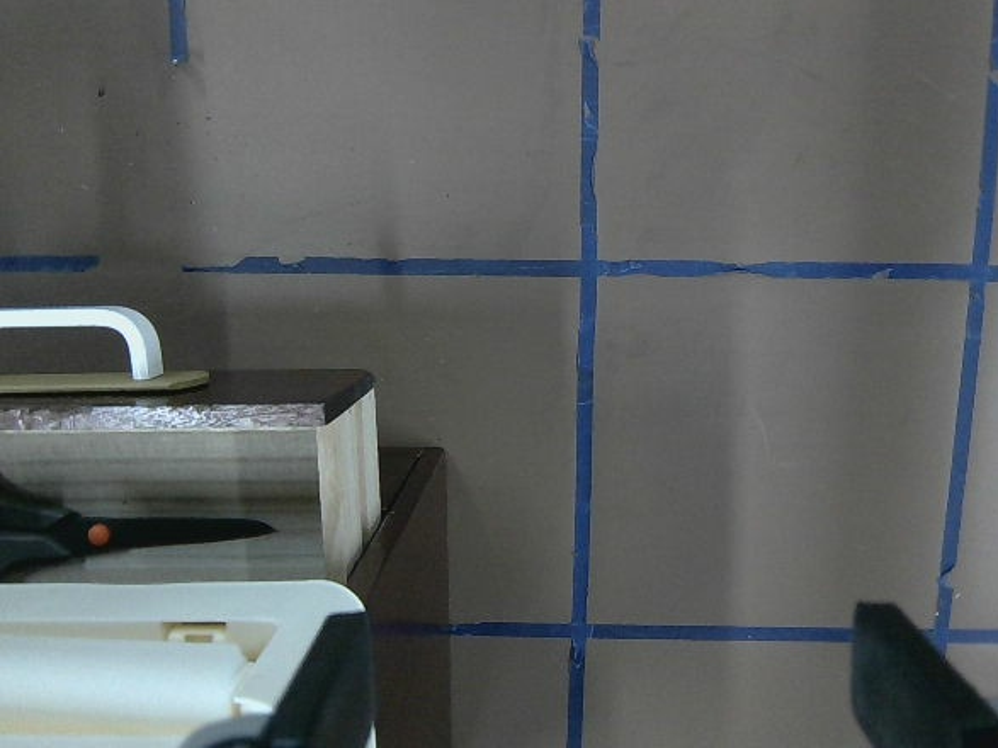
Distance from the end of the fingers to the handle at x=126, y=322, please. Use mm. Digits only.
304
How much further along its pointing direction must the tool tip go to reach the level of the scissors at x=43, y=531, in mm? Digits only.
182
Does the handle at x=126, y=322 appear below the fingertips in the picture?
no
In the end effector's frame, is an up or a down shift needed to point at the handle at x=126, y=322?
up
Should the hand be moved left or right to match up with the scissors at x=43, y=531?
left
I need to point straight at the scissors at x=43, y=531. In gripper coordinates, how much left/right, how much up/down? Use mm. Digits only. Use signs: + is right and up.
-235, -47
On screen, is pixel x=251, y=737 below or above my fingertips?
below
